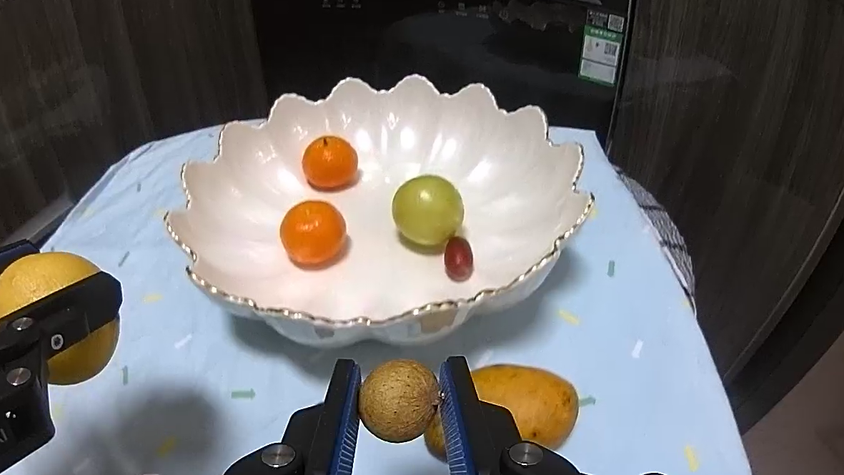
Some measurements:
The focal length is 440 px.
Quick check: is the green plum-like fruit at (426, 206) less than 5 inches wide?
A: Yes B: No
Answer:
A
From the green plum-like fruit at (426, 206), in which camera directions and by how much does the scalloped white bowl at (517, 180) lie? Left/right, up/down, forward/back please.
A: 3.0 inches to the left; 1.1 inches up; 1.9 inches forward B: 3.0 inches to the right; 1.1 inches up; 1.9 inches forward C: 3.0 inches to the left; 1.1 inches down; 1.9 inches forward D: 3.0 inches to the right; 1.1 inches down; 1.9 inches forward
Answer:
B
